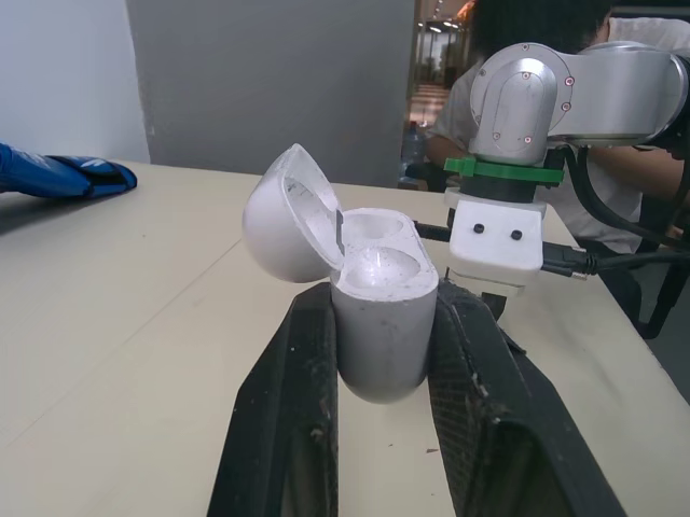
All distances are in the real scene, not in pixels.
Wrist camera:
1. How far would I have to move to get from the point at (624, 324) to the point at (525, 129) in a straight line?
21.5 centimetres.
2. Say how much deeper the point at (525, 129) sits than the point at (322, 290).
15.3 centimetres.
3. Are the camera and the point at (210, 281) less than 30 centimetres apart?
No.
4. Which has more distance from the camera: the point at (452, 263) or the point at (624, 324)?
The point at (624, 324).
